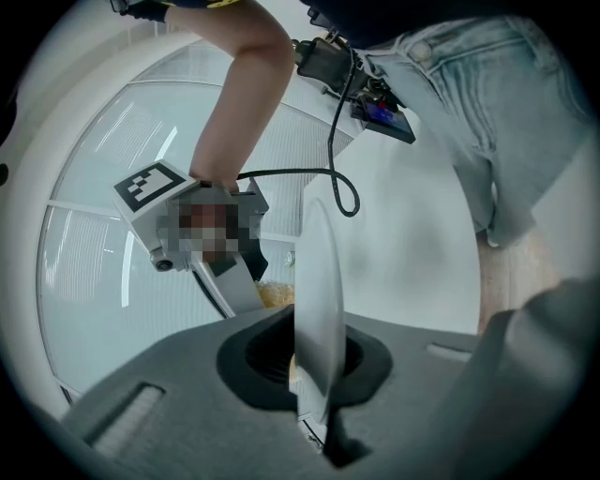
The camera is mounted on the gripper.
Farther one, the surface at (292,277) or the surface at (375,175)? Answer: the surface at (292,277)
Depth check: which is nearer the camera, the surface at (187,313) or the surface at (253,296)? Answer: the surface at (253,296)
Depth check: which is nearer the camera, the surface at (190,274) or the surface at (412,240)? Answer: the surface at (412,240)
For this image, determine the depth of the surface at (175,217). Answer: 8.8 cm
